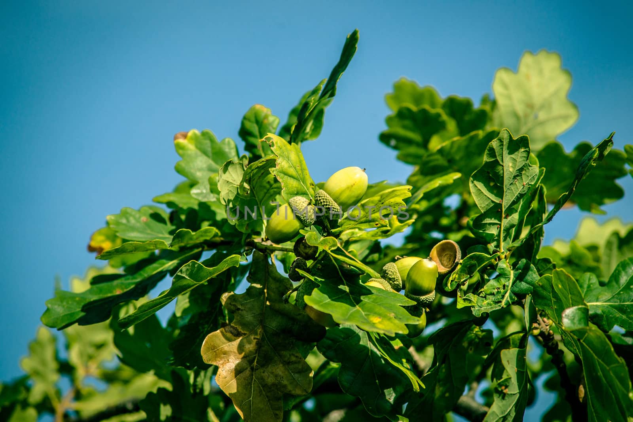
<question>Depth of the cluster of acorns at (x=321, y=206) from the viewer?</question>
<answer>roughly 31.6 cm</answer>
<question>Is the green oak leaf at (x=111, y=292) farther from the camera than the ripe acorn at (x=347, y=186), or is it the other way around?</question>
<answer>the green oak leaf</answer>
<question>What is the length of the cluster of acorns at (x=321, y=206) at its widest or tallest, whichever is longer?</question>
<answer>roughly 5.6 cm</answer>
<question>How wide must the gripper open to fit around the ripe acorn at (x=347, y=186)?</question>
<answer>roughly 1.8 cm</answer>
